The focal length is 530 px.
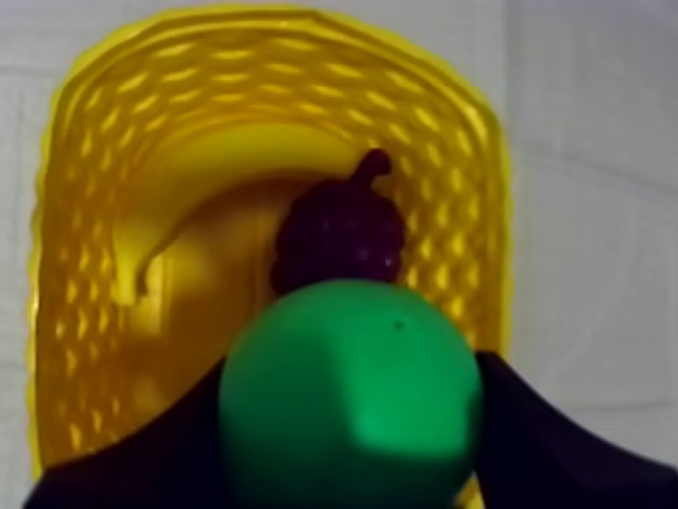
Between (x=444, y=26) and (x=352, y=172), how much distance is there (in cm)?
13.4

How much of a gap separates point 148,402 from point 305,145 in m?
0.153

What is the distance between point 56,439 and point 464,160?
0.204m

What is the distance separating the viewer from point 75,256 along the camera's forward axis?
0.180 metres

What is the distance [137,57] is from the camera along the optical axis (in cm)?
17.8

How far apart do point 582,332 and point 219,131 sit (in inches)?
10.21

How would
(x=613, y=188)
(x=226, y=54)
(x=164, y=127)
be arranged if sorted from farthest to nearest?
(x=613, y=188) > (x=164, y=127) > (x=226, y=54)

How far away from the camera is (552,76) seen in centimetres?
33.3

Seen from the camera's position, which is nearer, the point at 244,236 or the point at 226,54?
the point at 226,54

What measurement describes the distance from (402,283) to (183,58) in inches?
5.98

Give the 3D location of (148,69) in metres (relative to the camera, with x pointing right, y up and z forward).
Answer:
(-0.076, 0.072, 0.189)

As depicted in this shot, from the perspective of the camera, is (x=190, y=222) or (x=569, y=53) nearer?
(x=190, y=222)

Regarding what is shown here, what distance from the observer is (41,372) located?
15.2 centimetres

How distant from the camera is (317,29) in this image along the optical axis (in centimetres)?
19.3

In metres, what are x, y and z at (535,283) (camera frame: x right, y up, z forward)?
(0.124, -0.018, 0.316)

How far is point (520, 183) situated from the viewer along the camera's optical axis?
0.319 metres

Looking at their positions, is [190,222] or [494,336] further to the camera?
[190,222]

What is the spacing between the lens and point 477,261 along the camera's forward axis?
22.5 cm

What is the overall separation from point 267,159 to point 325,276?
6.4 cm

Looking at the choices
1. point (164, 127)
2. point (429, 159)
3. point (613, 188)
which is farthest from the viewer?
point (613, 188)

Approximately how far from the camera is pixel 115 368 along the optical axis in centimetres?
22.1

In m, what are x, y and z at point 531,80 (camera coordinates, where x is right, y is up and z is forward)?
(0.129, 0.119, 0.328)

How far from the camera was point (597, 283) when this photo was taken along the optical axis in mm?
330
